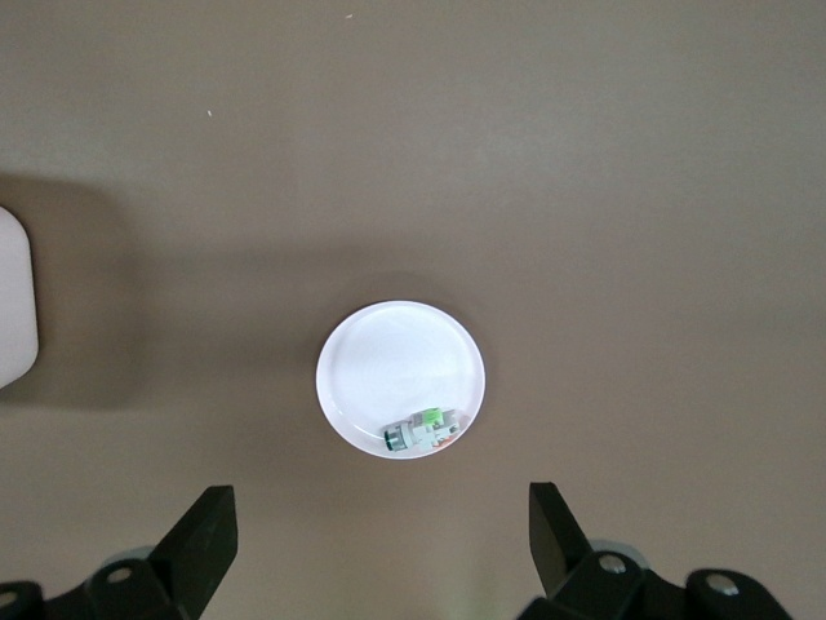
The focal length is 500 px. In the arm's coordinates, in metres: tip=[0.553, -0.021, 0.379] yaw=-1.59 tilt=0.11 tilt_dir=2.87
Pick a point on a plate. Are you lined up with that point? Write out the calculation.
Plate: pixel (400, 361)
Going straight down, the gripper lands at: (411, 287)
Gap right in the image ~ -0.013 m
Gap up in the image ~ -0.081 m
Image right, in the arm's axes = (cos(yaw), sin(yaw)) = (cos(-1.59), sin(-1.59)) = (-0.019, -1.000)
Image up, in the arm's axes = (-sin(yaw), cos(yaw)) = (1.000, -0.019)
Move = gap right * image right + gap up * image up = -0.013 * (-0.019, -1.000) + (-0.081) * (1.000, -0.019) = (-0.081, 0.015) m
Target = tip + move = (0.553, -0.021) + (-0.081, 0.015) = (0.472, -0.006) m
Distance to move = sqrt((-0.081)**2 + 0.015**2) = 0.082 m
Lined up (within 0.02 m)? 0.082 >= 0.02, so no
